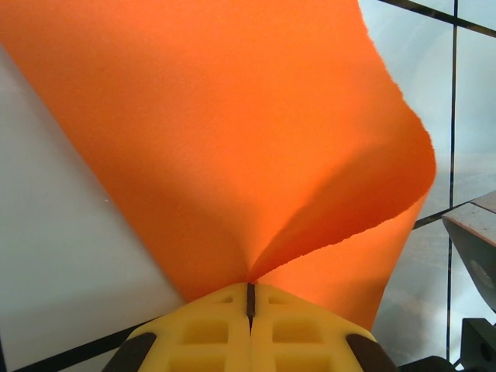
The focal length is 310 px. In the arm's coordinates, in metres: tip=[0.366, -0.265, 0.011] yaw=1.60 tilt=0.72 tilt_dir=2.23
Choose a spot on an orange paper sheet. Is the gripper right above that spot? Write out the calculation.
Orange paper sheet: at (249, 131)
Going straight down, the gripper lands at: (246, 296)
Offset right in the image ≈ -0.001 m
Offset up in the image ≈ 0.051 m
Image right, in the arm's axes = (cos(yaw), sin(yaw)) = (cos(1.60), sin(1.60)) = (-0.029, 1.000)
Image up, in the arm's axes = (-sin(yaw), cos(yaw)) = (-1.000, -0.029)
Move = offset right * image right + offset up * image up = -0.001 * (-0.029, 1.000) + 0.051 * (-1.000, -0.029) = (-0.051, -0.002) m
Target = tip + move = (0.366, -0.265) + (-0.051, -0.002) = (0.315, -0.267) m
Distance to move = sqrt((-0.051)^2 + (-0.002)^2) = 0.051 m
Lined up (within 0.02 m)? 0.051 >= 0.02, so no
